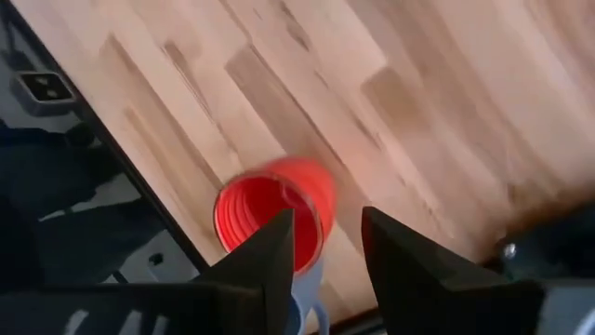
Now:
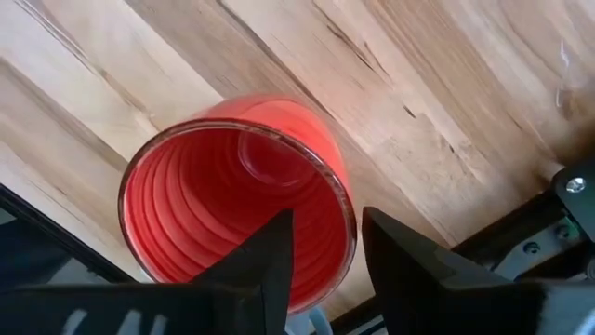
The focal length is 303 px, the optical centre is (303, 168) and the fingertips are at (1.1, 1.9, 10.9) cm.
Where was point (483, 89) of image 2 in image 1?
[454, 174]
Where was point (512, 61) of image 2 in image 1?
[474, 160]
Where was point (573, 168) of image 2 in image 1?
[511, 237]
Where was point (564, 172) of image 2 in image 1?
[505, 239]
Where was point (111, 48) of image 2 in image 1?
[227, 113]
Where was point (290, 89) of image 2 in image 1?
[326, 154]
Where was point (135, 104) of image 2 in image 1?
[233, 147]
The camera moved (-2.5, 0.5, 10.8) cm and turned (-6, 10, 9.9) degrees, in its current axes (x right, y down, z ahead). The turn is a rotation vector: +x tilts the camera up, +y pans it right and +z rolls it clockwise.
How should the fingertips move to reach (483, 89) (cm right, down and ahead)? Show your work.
Same point in image 1: (454, 174)
Lens distortion: small
Corrected for the turn = (454, 174) rotated by (6, -10, -9.9) degrees = (390, 123)
Shift in x = 390 − 483 = -93 px
Pixels from centre = 390 − 303 = 87 px
Depth = (focal length × move right − pixels from centre × move ahead) / shift = (303 × (-2.5) − 87 × 10.8) / (-93) = (-757.5 − 939.6) / (-93) = -1697.1 / (-93) = 18.2 cm
Right of the camera ≈ 11.0 cm
Down from the camera ≈ -4.8 cm
Offset = (right, down, depth) − fingertips = (11.0, -4.8, 18.2) − (1.1, 1.9, 10.9) = (9.9, -6.7, 7.3) cm
Would closing now pinch that exact spot? no
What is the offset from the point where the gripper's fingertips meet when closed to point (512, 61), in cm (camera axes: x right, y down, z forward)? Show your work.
Same point in image 1: (474, 160)
Lens distortion: small
Corrected for the turn = (474, 160) rotated by (6, -10, -9.9) degrees = (406, 107)
Shift in x = 406 − 512 = -106 px
Pixels from centre = 406 − 303 = 103 px
Depth = (focal length × move right − pixels from centre × move ahead) / shift = (303 × (-2.5) − 103 × 10.8) / (-106) = (-757.5 − 1112.4) / (-106) = -1869.9 / (-106) = 17.6 cm
Right of the camera ≈ 12.4 cm
Down from the camera ≈ -6.3 cm
Offset = (right, down, depth) − fingertips = (12.4, -6.3, 17.6) − (1.1, 1.9, 10.9) = (11.3, -8.2, 6.7) cm
Would closing now pinch that exact spot? no
